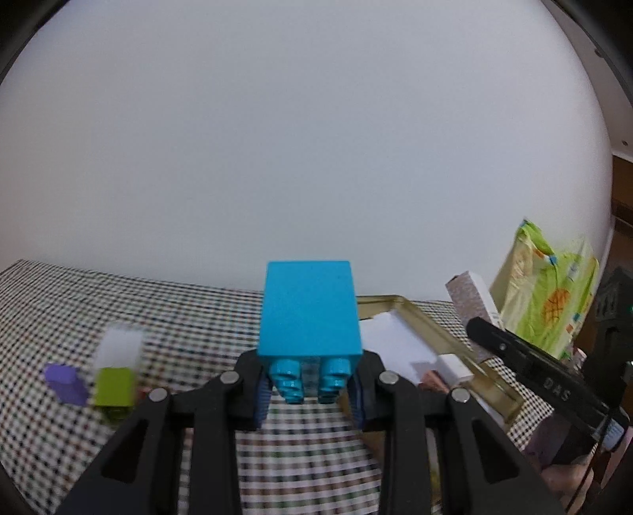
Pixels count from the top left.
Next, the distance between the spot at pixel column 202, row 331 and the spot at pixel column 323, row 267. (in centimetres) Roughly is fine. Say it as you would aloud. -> twenty-five centimetres
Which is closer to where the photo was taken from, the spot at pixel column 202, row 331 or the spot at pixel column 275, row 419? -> the spot at pixel column 275, row 419
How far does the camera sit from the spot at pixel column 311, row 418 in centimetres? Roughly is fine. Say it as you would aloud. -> twenty centimetres
